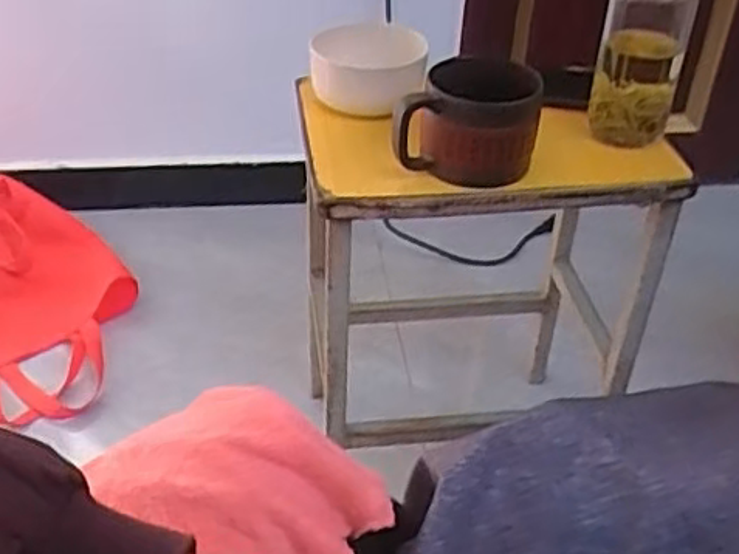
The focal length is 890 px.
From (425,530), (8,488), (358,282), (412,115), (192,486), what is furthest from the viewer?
(358,282)

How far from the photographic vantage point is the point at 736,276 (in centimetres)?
181.2

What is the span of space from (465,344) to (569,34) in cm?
60.6

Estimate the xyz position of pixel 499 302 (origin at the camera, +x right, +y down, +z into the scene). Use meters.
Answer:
(0.161, 0.032, 1.109)

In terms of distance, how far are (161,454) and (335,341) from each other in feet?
1.225

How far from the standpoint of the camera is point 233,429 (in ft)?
1.626

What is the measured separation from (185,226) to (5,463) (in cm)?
124.4

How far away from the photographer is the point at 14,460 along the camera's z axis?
1.025ft

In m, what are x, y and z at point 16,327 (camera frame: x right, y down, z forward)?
(-0.512, 0.073, 1.261)

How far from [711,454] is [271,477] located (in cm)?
32.0

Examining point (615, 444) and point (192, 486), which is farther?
point (615, 444)

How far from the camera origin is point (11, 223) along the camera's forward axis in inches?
55.54

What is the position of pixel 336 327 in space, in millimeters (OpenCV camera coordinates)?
(-31, 48, 841)

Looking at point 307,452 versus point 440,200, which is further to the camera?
point 440,200

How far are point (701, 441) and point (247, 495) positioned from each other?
34.3cm

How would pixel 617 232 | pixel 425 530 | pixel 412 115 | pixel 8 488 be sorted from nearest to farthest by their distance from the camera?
pixel 8 488, pixel 425 530, pixel 412 115, pixel 617 232

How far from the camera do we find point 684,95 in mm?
1546

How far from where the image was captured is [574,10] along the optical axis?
1.478m

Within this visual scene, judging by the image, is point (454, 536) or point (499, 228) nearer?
point (454, 536)

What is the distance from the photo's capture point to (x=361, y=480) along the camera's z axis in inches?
20.00

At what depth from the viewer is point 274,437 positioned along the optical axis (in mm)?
499

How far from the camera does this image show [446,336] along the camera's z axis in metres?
1.188

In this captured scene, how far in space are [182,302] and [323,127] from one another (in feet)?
1.788
